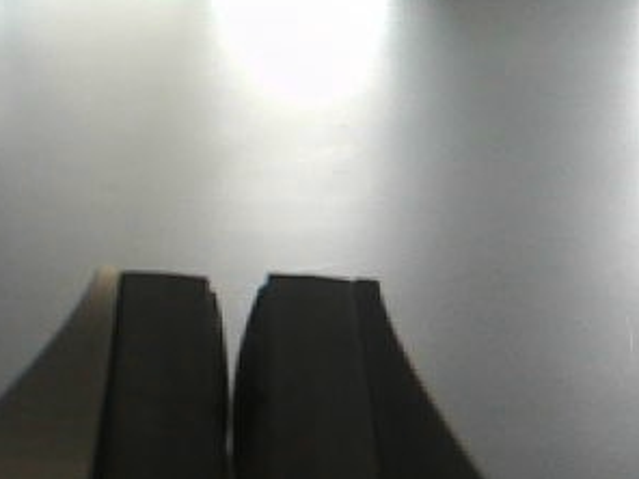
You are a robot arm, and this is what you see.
viewer distance to pixel column 430, row 89: 2.62 m
distance camera to pixel column 592, row 285: 1.88 m
pixel column 551, row 339 depth: 1.74 m
farther object (pixel column 441, row 5 | pixel column 402, row 210): Pixel column 441, row 5
